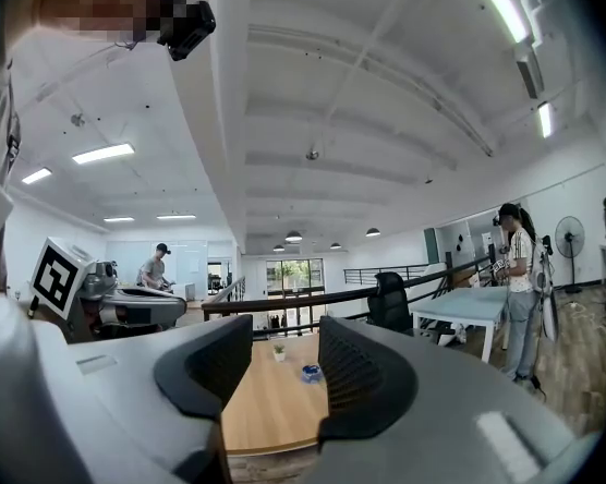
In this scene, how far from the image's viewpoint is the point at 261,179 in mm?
4068

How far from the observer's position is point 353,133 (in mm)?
2684

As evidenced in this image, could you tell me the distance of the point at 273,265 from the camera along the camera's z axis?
8.208m

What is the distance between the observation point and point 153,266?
2.161m

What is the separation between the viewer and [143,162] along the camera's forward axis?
8.148ft

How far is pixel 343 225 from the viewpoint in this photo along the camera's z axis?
310.92 inches

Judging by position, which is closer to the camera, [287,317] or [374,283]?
[374,283]

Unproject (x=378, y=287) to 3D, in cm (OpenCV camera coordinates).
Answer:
(57.6, 34.0, 118.4)

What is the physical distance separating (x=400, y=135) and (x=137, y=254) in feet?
27.044

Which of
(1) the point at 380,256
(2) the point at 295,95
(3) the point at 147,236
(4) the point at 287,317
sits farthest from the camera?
(4) the point at 287,317

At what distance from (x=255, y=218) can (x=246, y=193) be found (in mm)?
1719

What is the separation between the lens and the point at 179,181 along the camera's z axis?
3.517 m

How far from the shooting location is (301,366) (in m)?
0.710

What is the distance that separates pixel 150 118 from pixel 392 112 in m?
4.062

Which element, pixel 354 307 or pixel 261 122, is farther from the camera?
pixel 354 307

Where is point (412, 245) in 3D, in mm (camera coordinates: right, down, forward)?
(4165, 151, 5741)

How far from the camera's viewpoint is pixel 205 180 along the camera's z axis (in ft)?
12.255

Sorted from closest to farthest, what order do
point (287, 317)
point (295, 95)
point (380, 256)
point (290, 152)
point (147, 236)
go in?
1. point (295, 95)
2. point (290, 152)
3. point (147, 236)
4. point (380, 256)
5. point (287, 317)

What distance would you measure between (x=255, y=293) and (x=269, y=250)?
2300 millimetres

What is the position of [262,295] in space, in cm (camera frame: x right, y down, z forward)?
(-200.8, 270.8, 781.9)

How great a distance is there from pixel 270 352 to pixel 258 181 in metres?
4.122

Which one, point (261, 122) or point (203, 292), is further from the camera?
point (203, 292)

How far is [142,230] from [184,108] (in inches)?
241.07
